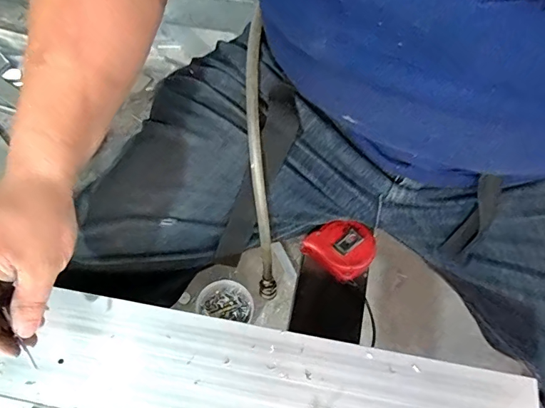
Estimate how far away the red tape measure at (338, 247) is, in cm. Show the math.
Edge pixels: (314, 230), (367, 270)
Real span ≈ 7.7 cm
Apparent span = √((367 - 314)² + (270 - 230)²) = 66 px
Focal length ≈ 420 px
Distance = focal length · real span / apparent span = 420 · 7.7 / 66 = 49.0 cm
